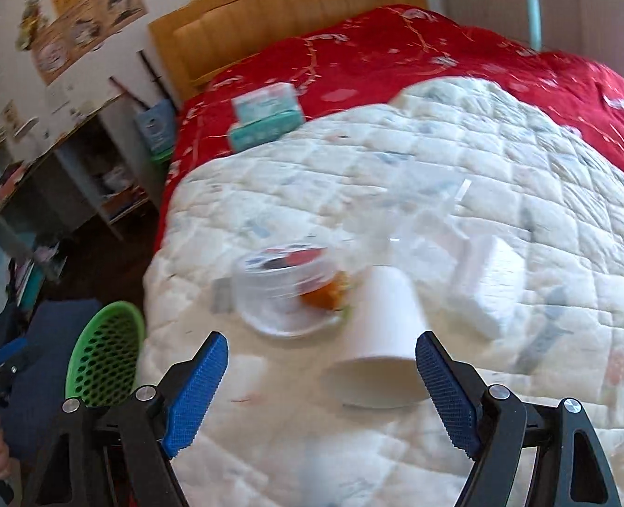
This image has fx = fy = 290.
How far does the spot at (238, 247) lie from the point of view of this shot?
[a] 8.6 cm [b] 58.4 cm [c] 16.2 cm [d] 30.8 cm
[d]
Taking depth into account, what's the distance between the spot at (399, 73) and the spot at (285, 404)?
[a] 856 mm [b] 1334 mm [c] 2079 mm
[a]
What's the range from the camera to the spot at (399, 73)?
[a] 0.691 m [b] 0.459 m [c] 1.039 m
[a]
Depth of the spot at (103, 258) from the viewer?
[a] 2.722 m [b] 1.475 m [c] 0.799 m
[b]
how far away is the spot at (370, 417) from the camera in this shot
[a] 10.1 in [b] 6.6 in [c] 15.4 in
[b]
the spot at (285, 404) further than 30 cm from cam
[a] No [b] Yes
[a]
